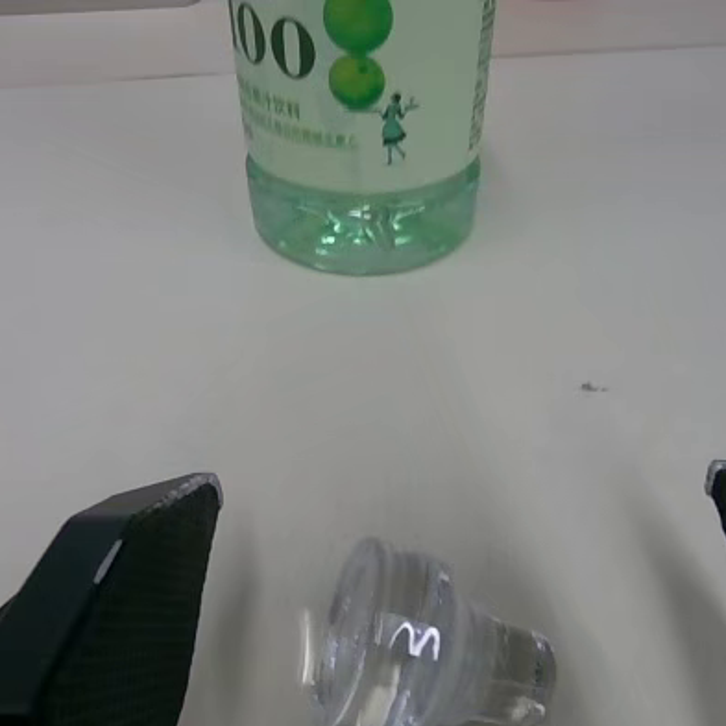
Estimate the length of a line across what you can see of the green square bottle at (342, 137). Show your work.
Physical size ≈ 5.6 cm
Edge pixels: (246, 137), (479, 137)
Apparent size = 479 - 246 = 233 px
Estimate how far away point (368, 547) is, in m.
0.126
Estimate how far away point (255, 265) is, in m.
0.187
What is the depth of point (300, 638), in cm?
11.6
